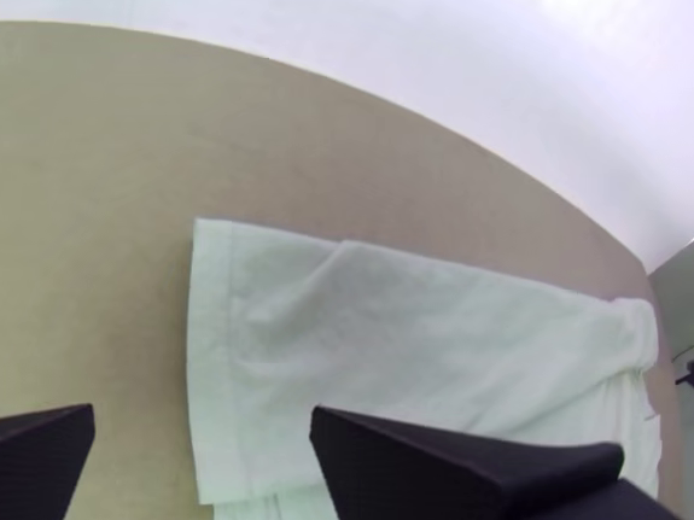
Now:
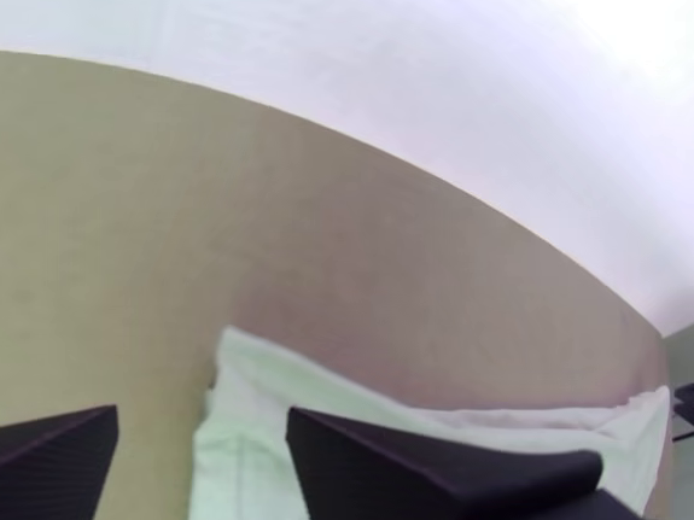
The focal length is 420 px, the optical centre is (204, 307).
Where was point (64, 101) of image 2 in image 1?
[63, 48]
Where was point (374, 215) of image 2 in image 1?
[330, 119]
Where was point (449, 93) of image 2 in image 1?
[384, 25]
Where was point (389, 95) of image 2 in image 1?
[332, 32]
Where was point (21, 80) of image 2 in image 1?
[25, 36]
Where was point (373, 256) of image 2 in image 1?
[332, 146]
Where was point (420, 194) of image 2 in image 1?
[371, 109]
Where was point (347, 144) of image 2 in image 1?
[301, 72]
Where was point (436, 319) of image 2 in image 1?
[398, 195]
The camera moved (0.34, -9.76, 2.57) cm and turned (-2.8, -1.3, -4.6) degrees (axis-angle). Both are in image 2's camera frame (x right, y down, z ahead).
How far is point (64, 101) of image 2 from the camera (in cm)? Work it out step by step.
In image 1: (63, 48)
Lens distortion: too large to triangulate
Depth by eye: about 25.1 cm
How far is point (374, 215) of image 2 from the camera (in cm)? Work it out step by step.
In image 1: (330, 119)
Lens distortion: too large to triangulate
Depth by eye: about 27.9 cm
